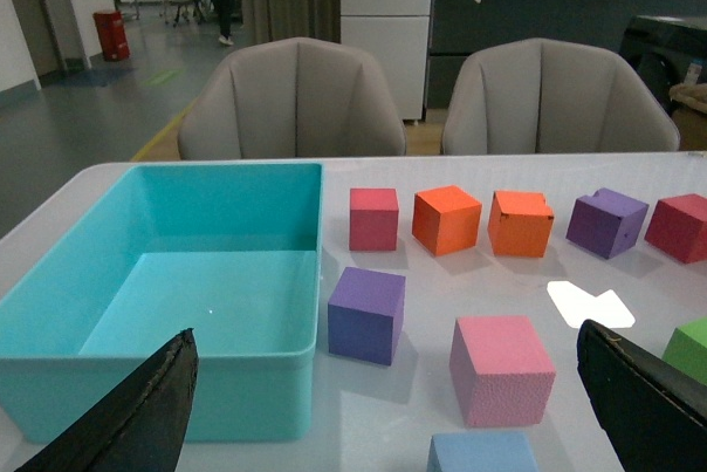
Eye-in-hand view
Q: Is the sign of range_to(the blue block at 485,465) minus range_to(the purple cube at 368,301) positive or negative?
A. negative
B. positive
A: A
Q: If both were the same real size, which would look bigger in the photo: the purple cube at 368,301 or the blue block at 485,465?
A. the blue block
B. the purple cube
A: A
Q: Should a rope on the blue block at 485,465 be pulled leftwards to centre it in the frame?
A. yes
B. no
A: A
Q: After a quarter turn clockwise of the image, which of the blue block at 485,465 or the purple cube at 368,301 lies closer to the left edge?
A. the purple cube
B. the blue block
A: B
Q: Spin the picture a full turn in its own plane. Which side of the purple cube at 368,301 is the blue block at 485,465 on then, right or left?
A. left
B. right
A: B
